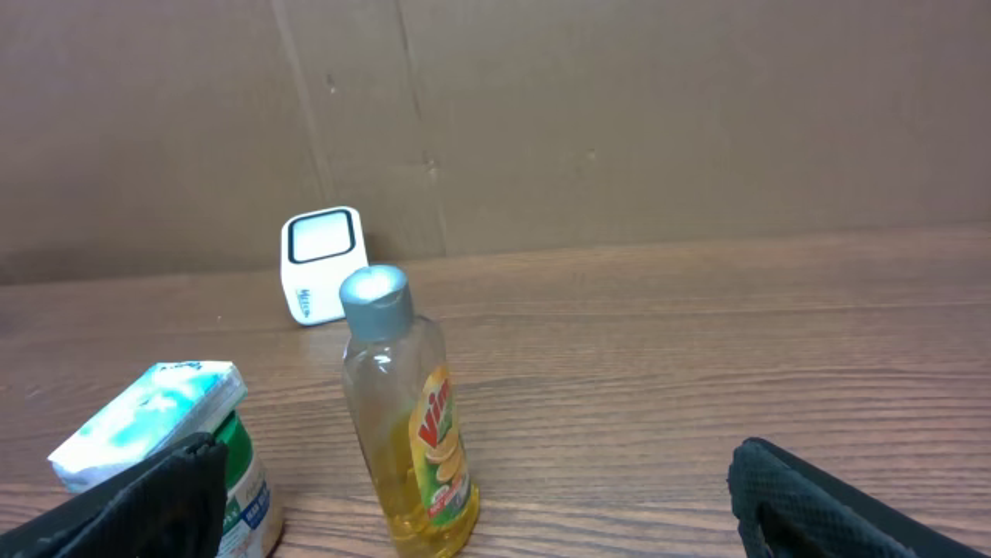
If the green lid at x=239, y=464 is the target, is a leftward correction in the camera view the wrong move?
No.

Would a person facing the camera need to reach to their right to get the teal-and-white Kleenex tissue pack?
Yes.

